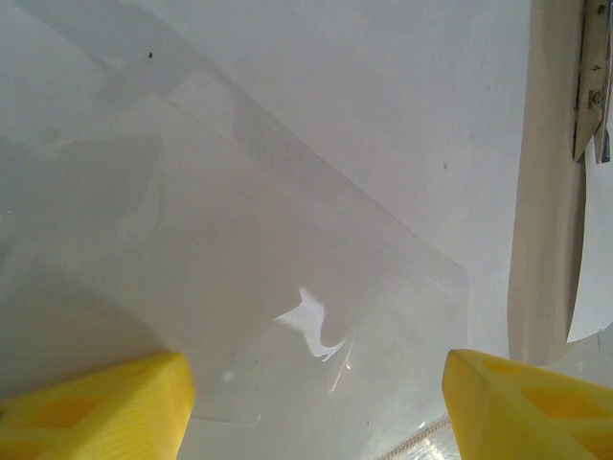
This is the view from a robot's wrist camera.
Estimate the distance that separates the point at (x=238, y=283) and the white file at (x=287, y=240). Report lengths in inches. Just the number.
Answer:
0.7
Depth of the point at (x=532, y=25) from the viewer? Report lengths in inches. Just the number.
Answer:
6.0
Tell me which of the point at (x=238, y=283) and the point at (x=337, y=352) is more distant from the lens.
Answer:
point at (x=337, y=352)
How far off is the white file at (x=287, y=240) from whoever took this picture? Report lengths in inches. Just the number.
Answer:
4.1
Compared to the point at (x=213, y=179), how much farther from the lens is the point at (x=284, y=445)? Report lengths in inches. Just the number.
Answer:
0.9
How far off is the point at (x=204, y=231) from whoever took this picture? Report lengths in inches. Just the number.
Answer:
3.5
